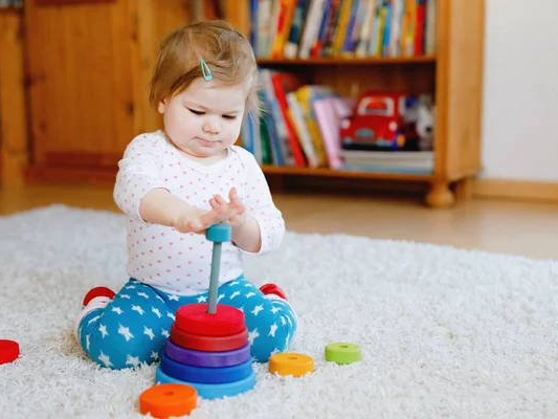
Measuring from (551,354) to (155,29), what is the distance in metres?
2.31

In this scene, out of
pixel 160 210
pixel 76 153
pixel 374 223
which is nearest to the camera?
pixel 160 210

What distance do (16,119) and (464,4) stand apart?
6.44ft

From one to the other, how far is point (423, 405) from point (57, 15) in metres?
2.64

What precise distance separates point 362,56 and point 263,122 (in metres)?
0.43

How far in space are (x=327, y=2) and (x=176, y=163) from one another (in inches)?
64.1

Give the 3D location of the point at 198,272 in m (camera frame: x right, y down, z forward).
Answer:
(-0.11, 0.09, 1.01)

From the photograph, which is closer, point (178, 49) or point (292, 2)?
point (178, 49)

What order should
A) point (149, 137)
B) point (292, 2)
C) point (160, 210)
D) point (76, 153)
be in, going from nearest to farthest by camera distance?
1. point (160, 210)
2. point (149, 137)
3. point (292, 2)
4. point (76, 153)

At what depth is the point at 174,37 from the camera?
3.24 ft

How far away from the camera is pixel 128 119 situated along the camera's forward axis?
292 centimetres

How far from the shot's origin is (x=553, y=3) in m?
2.33

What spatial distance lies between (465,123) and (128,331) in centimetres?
172

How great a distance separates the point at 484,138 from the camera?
2529mm

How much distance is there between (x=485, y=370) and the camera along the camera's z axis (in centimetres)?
92

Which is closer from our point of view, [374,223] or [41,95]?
[374,223]

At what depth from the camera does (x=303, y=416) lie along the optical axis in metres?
0.77

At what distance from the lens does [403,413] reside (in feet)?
2.58

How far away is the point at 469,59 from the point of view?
2.37 metres

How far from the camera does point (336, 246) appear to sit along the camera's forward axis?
167cm

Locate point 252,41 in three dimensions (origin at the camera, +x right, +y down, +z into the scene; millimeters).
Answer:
(-95, -612, 2614)

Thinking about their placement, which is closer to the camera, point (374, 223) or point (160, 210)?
point (160, 210)

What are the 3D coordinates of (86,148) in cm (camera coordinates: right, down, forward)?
(-81, -26, 302)
